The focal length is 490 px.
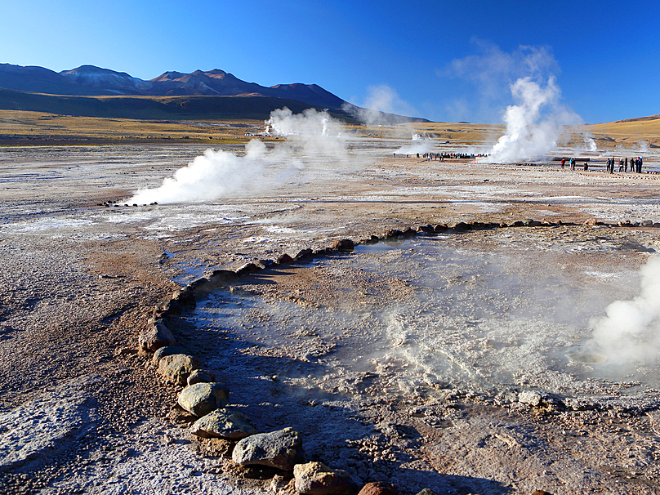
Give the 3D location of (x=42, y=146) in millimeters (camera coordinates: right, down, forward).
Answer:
(-26999, -9477, 47548)

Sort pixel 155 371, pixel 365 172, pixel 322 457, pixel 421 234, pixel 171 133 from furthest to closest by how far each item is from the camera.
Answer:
pixel 171 133 > pixel 365 172 > pixel 421 234 > pixel 155 371 > pixel 322 457

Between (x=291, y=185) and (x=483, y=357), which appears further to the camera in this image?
(x=291, y=185)

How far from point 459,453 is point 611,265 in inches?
226

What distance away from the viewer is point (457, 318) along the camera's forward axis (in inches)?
218

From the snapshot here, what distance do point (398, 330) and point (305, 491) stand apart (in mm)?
2743

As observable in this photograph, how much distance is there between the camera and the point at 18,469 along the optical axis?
120 inches

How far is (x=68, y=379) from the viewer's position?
419cm

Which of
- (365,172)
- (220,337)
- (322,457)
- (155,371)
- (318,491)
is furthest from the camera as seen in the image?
(365,172)

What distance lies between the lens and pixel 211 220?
1210 cm

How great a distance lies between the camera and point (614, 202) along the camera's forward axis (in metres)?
15.5

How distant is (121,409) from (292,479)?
1.63 m

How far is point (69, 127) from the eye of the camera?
3126 inches

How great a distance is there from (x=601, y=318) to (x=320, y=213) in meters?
8.79

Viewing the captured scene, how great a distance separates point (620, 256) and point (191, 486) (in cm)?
780

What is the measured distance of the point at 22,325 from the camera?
211 inches

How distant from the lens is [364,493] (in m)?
2.61

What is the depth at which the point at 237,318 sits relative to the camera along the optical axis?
574 centimetres

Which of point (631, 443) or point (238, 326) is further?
point (238, 326)

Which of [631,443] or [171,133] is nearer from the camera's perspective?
[631,443]

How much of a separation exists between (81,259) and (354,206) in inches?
327

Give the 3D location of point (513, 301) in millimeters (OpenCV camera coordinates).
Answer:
(2280, 675, 6043)

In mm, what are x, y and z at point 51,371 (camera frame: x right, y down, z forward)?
(-2375, 1058, 4326)
